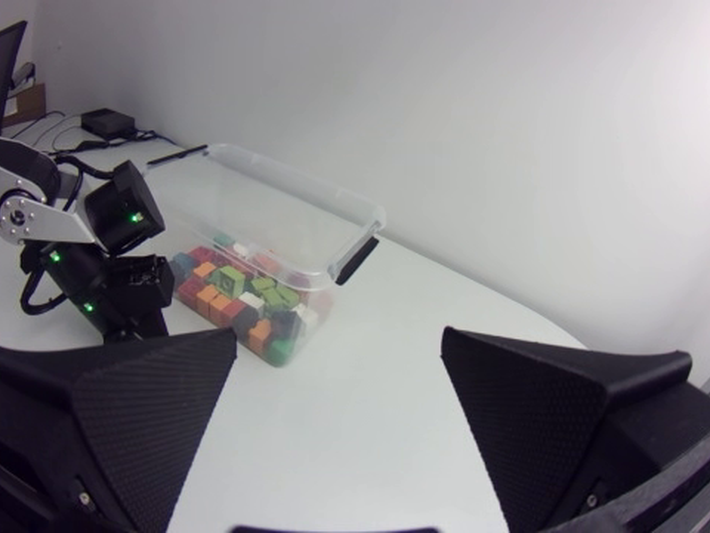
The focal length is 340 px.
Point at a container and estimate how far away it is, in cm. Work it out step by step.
Location: (292, 249)
Edges: (201, 315), (284, 166)
Span in the image = √((284 - 201)² + (315 - 166)²) = 171 px
True span ≈ 23.2 cm
Distance from the camera = focal length · true span / span in the image = 340 · 23.2 / 171 = 46.1 cm
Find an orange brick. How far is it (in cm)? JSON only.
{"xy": [259, 335], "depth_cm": 37.2}
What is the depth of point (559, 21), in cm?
39.4
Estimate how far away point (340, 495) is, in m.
0.273
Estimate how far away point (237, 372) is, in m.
0.369
